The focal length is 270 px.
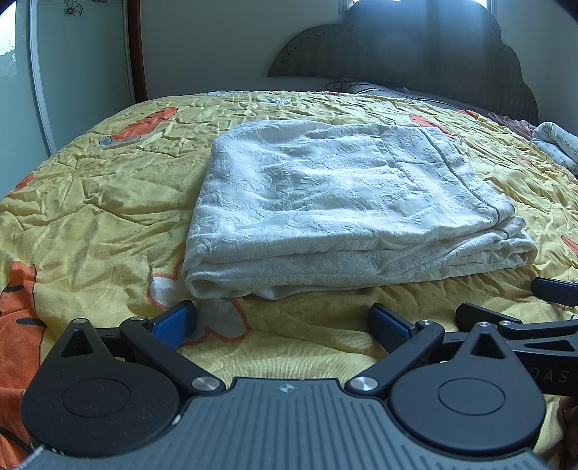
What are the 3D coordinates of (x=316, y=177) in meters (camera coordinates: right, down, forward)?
(0.023, -0.051, 0.208)

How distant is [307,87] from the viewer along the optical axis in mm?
1311

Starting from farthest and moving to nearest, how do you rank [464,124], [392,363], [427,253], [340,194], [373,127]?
[464,124], [373,127], [340,194], [427,253], [392,363]

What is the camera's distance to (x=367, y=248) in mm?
152

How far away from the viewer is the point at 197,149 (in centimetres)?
32.0

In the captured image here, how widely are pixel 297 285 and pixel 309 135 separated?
194mm

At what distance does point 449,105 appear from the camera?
3.470ft

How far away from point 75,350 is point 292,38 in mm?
1554

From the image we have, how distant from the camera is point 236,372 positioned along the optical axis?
0.12 m

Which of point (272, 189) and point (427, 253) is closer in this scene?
point (427, 253)

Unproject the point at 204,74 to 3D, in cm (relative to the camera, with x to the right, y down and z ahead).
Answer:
(-46.3, -94.3, 125.0)

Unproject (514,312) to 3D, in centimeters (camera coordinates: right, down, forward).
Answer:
(16.8, 5.1, 14.2)

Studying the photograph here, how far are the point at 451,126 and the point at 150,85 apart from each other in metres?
1.54

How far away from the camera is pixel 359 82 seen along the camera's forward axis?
3.816 ft

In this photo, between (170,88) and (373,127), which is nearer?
(373,127)

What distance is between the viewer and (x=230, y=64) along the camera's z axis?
1228mm

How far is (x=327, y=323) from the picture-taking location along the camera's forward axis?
14.2cm

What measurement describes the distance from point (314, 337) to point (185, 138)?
33.8 cm

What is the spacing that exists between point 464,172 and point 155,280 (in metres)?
0.30

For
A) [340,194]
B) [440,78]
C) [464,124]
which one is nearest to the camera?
[340,194]

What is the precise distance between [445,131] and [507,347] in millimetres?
568

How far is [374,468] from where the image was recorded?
34 mm

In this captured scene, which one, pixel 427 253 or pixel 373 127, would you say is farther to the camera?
pixel 373 127
